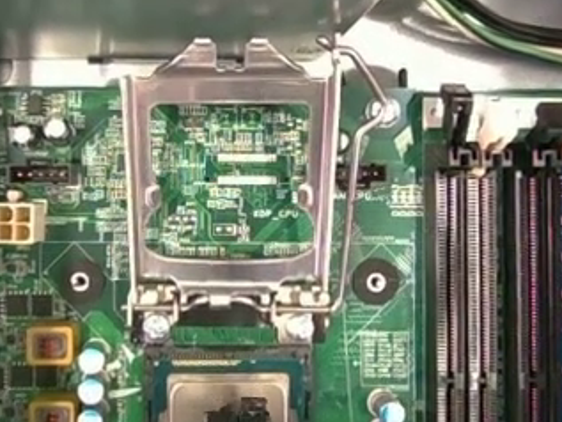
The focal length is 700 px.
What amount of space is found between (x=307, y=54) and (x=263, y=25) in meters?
0.033

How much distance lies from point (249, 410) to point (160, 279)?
0.124 ft

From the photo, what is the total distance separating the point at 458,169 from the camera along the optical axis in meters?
0.178

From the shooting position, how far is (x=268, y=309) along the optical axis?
0.178 m

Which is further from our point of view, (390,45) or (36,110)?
(390,45)

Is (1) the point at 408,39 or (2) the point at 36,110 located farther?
(1) the point at 408,39

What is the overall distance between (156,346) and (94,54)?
0.252ft

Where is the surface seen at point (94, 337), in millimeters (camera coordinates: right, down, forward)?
(-48, 32, 177)

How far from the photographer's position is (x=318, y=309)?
18.0 cm

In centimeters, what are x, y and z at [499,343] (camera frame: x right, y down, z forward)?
(5.5, 3.4, 19.0)

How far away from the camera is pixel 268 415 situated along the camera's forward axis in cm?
17.3

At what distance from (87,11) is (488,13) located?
3.90 inches

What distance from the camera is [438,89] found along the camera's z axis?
6.93 inches

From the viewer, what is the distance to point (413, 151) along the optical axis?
18.6 cm

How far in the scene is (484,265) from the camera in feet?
0.605

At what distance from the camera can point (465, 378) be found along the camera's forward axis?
0.183 metres

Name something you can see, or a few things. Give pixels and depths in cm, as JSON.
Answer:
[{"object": "socket", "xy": [194, 394], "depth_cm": 17.4}]
